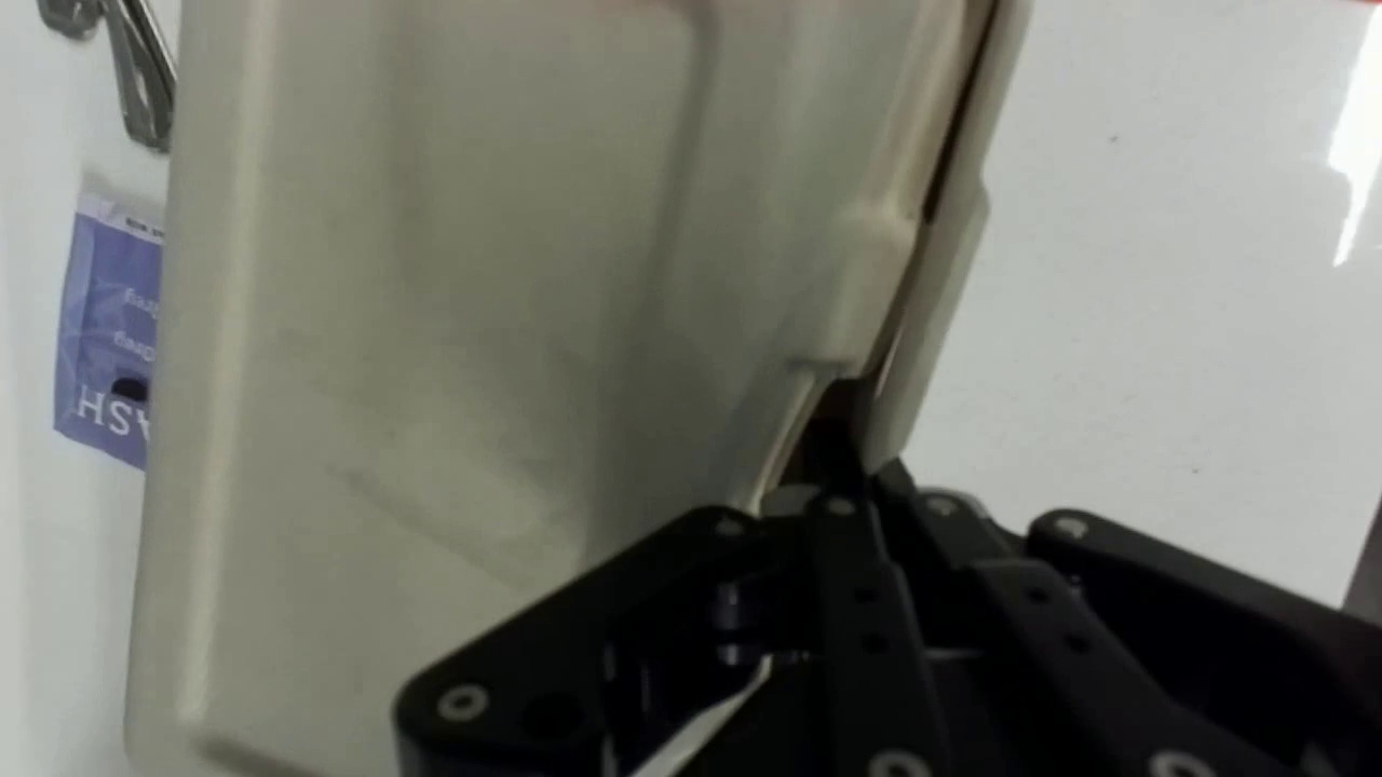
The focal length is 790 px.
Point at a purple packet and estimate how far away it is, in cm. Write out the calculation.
Pixel: (108, 319)
Edges: (98, 448), (117, 205)
Span in pixels = sqrt((117 - 98)**2 + (448 - 205)**2) = 244 px
Actual span ~ 7.6 cm
Depth = focal length * actual span / span in pixels = 790 * 7.6 / 244 = 24.6 cm
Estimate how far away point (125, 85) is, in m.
0.225
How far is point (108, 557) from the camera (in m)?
0.259
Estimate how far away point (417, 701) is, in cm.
8.4
